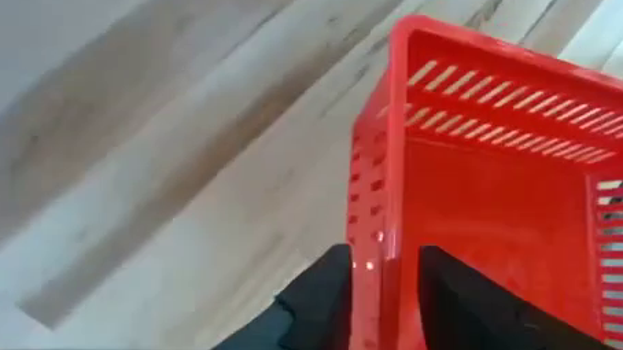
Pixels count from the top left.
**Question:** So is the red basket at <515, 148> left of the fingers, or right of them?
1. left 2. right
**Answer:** 2.

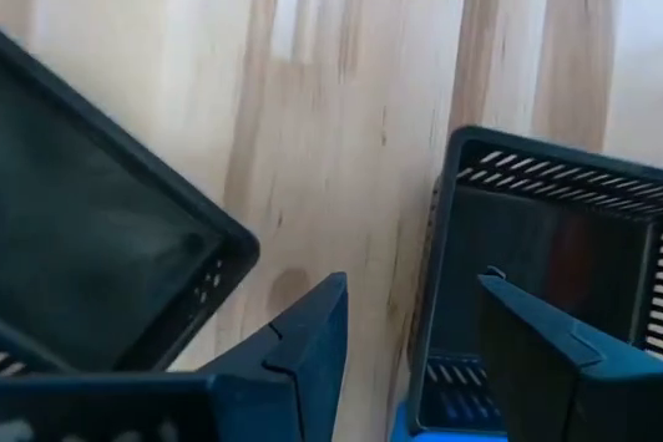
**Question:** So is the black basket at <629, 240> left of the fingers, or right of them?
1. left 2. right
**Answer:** 2.

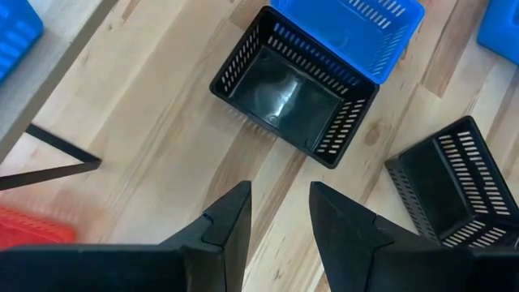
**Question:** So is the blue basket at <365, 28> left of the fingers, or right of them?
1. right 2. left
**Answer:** 1.

